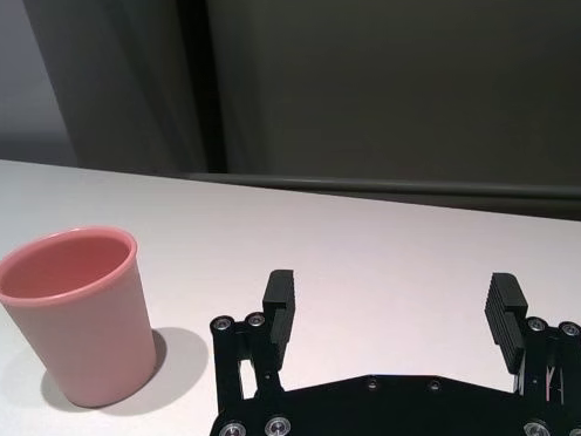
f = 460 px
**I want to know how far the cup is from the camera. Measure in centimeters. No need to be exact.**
roughly 21 cm

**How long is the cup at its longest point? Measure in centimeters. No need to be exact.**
roughly 10 cm

